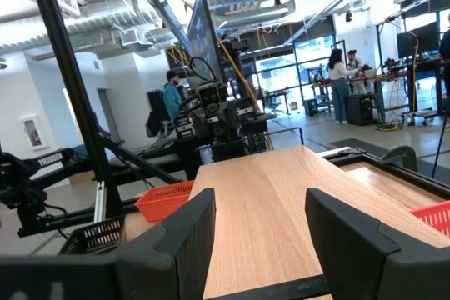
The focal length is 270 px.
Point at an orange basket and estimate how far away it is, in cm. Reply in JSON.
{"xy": [152, 205], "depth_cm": 65.9}
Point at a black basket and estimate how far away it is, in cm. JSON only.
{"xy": [93, 240], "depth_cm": 63.1}
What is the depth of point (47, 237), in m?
0.820
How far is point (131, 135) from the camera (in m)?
5.186
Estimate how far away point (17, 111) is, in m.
4.262
